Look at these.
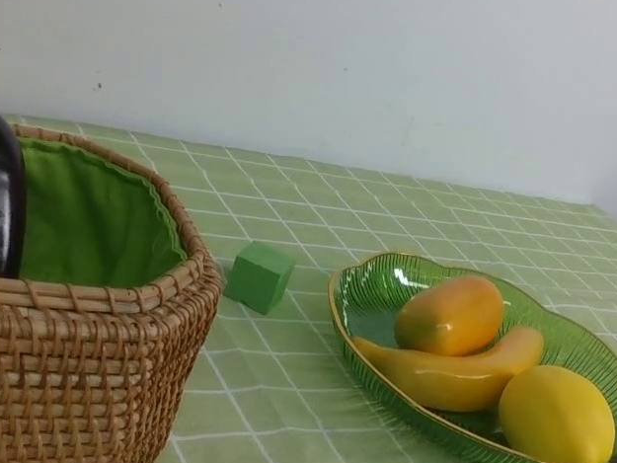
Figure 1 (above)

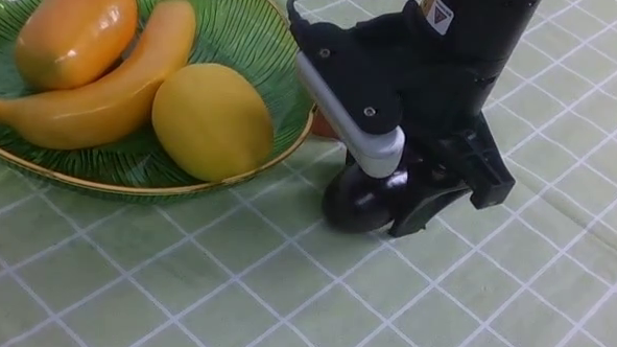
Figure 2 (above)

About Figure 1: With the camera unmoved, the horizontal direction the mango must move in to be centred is left.
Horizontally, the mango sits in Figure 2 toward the left.
